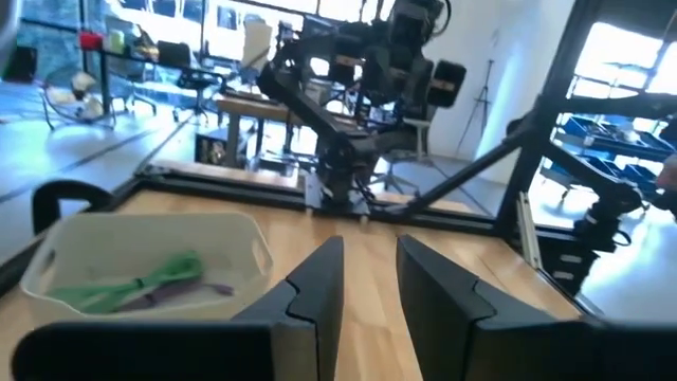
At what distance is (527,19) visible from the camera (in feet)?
12.949

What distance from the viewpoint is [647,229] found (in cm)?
388.7

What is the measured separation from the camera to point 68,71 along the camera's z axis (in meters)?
3.797

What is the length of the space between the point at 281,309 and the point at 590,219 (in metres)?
0.897

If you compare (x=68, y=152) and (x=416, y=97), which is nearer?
(x=416, y=97)

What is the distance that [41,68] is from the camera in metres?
3.932

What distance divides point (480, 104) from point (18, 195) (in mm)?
4537

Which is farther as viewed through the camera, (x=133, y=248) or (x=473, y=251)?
(x=473, y=251)

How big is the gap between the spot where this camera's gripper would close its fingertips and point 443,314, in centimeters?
4.2

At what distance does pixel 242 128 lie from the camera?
74.54 inches

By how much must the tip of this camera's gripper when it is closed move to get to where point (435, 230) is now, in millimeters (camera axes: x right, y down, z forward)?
(182, 55, 588)

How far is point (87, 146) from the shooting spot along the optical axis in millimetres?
3127

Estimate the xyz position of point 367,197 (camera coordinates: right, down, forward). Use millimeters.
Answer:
(54, 8, 699)

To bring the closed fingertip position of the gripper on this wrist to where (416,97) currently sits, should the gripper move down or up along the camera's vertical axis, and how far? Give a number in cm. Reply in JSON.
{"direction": "up", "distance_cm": 15.6}

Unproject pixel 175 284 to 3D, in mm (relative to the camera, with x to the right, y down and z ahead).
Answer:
(-182, 100, 375)

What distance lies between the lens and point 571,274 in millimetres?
754

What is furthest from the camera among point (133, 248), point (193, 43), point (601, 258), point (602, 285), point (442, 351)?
point (193, 43)

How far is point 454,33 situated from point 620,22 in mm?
1827

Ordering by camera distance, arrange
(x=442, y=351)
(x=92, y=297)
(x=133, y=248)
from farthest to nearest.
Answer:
1. (x=133, y=248)
2. (x=92, y=297)
3. (x=442, y=351)

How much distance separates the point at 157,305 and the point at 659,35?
17.881 feet

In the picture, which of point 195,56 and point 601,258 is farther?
point 195,56

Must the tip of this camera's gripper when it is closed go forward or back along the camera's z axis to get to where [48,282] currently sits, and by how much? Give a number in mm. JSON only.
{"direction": "forward", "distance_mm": 193}

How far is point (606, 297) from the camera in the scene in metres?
2.326

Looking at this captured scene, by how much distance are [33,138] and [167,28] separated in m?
1.728

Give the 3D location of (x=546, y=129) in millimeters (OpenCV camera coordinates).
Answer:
(387, -120, 640)

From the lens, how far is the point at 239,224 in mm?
420

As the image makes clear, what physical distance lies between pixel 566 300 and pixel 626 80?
15.731 feet
